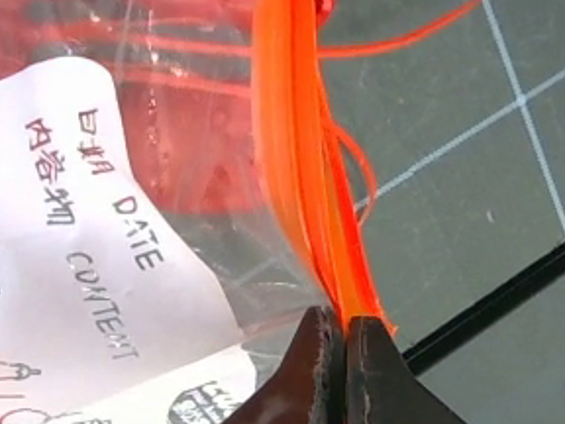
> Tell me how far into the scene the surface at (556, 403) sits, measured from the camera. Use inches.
The surface at (556, 403) sits about 14 inches away.
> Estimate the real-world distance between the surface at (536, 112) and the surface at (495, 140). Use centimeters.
About 2 centimeters, straight-line.
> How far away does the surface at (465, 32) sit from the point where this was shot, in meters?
Estimated at 0.29 meters.
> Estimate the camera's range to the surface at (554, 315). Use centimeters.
Estimated at 34 centimeters.
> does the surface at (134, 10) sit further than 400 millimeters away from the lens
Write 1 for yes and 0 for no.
0
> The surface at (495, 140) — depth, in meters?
About 0.31 meters.
